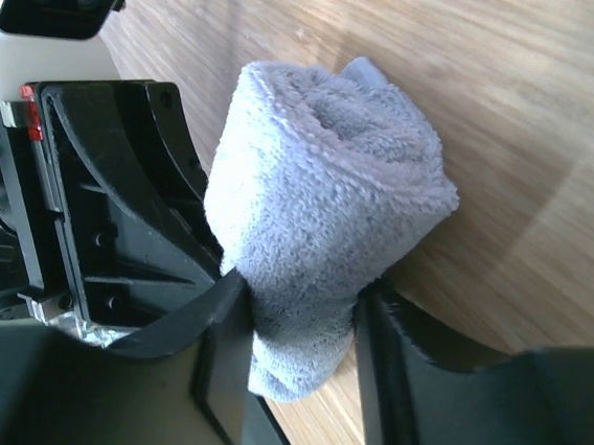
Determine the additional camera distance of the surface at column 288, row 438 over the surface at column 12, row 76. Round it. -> 7 centimeters.
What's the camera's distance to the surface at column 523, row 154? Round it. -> 10 centimeters.
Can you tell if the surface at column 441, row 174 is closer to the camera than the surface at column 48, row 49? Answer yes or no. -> Yes.
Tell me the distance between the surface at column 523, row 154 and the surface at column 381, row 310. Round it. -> 5 centimeters.
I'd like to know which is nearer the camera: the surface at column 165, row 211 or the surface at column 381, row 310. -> The surface at column 381, row 310.
